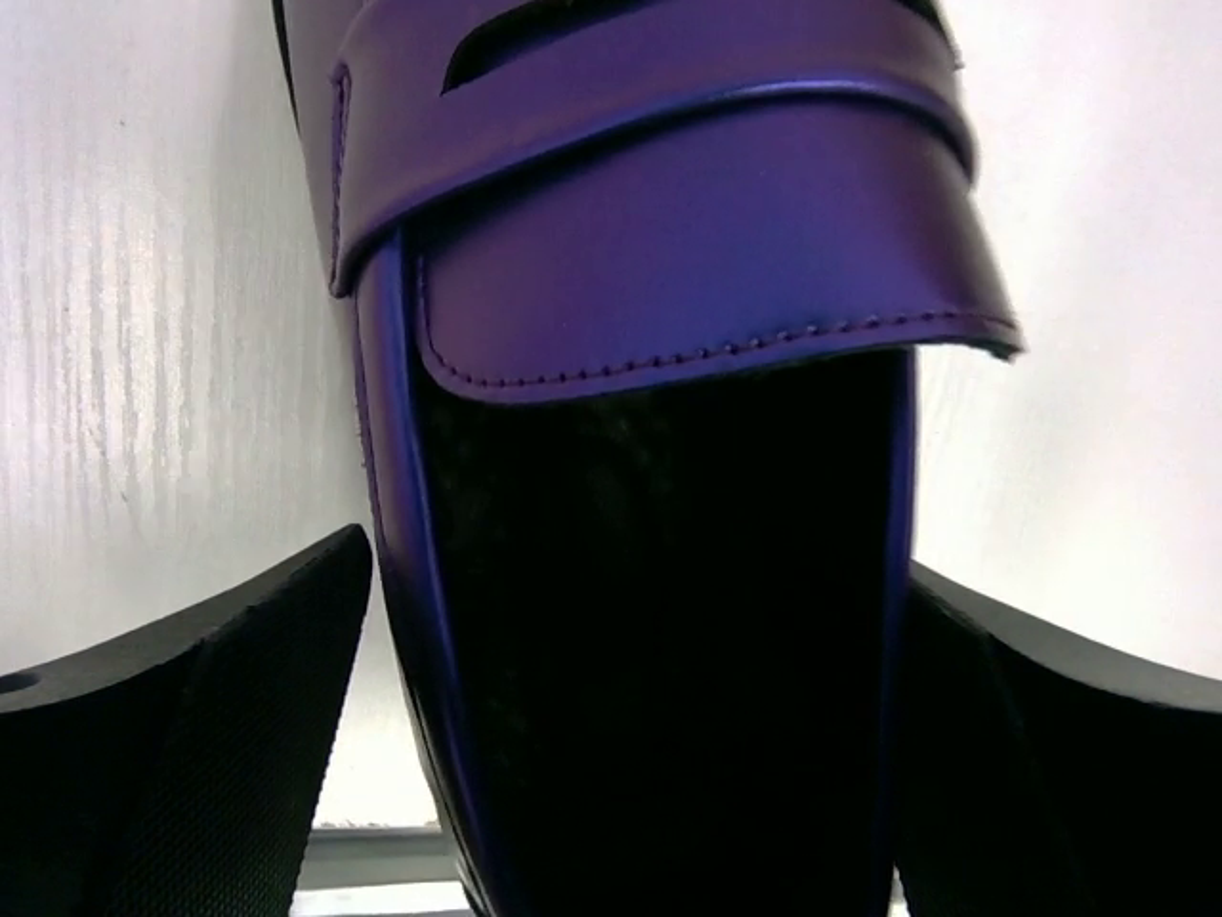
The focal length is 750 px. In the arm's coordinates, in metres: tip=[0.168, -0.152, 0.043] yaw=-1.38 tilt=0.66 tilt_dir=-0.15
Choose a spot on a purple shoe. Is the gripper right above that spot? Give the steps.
Purple shoe: at (613, 220)
Where the gripper would land: (596, 554)
Error right in the image: about -0.011 m (as if seen from straight overhead; perspective puts the point's pixel right of the landing spot)
Error up in the image: about 0.061 m
Image right, in the arm's axes = (cos(yaw), sin(yaw)) = (cos(-1.38), sin(-1.38)) = (0.190, -0.982)
Image up, in the arm's axes = (-sin(yaw), cos(yaw)) = (0.982, 0.190)
Move = error right * image right + error up * image up = -0.011 * (0.190, -0.982) + 0.061 * (0.982, 0.190) = (0.058, 0.022) m
New position = tip + move = (0.168, -0.152) + (0.058, 0.022) = (0.226, -0.130) m
Length of the move = sqrt(0.058^2 + 0.022^2) = 0.062 m
Lined up (within 0.02 m)? 0.062 >= 0.02, so no
